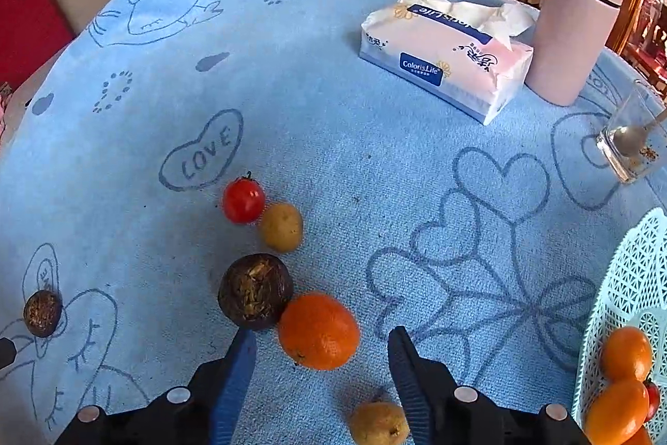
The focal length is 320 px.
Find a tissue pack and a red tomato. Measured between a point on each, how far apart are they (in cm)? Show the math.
Tissue pack: pixel (467, 66), depth: about 17.3 cm
Red tomato: pixel (243, 199), depth: about 17.9 cm
Difference in the image plane: about 17.5 cm
Depth difference = 17.9 - 17.3 = 0.6 cm
Total distance = sqrt(difference in the image plane^2 + depth difference^2) = sqrt(17.5^2 + 0.6^2) = 17.5 cm
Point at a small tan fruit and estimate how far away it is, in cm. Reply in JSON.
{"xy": [378, 426], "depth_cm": 12.7}
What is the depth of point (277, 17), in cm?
27.9
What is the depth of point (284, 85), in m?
0.233
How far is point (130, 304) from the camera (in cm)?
18.2
